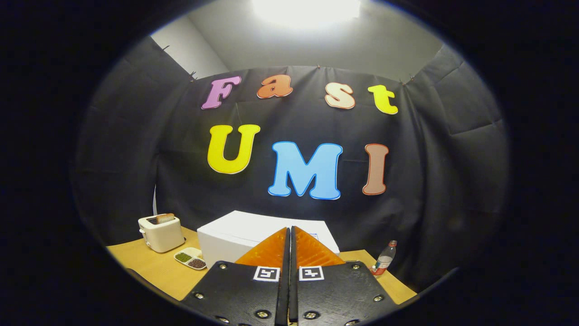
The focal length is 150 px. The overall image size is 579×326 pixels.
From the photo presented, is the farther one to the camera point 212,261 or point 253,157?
point 253,157

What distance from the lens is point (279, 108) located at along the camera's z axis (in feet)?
2.382

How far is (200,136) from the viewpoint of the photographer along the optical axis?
72.2cm

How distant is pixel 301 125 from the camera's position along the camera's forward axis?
0.697 meters

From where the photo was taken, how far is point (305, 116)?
705 mm

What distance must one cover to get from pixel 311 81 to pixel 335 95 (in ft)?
0.612

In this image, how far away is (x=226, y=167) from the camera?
68.7 centimetres

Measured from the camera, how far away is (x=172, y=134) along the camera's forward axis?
2.357 ft

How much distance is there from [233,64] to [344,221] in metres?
2.674

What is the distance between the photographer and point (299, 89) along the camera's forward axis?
0.745 meters

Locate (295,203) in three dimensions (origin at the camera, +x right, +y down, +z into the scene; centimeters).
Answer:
(1.0, 17.6, 64.9)

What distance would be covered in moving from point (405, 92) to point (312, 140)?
2.924 feet

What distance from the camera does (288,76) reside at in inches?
30.60

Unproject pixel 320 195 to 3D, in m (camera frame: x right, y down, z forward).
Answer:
(0.118, 0.137, 0.640)

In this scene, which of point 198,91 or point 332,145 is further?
point 198,91

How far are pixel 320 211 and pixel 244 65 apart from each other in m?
2.475

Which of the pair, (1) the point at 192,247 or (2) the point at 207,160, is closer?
(1) the point at 192,247

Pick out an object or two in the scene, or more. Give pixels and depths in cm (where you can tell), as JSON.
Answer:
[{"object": "white microwave", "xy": [253, 231], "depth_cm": 40.1}, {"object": "toaster", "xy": [161, 233]}, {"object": "bench", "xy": [149, 267]}]
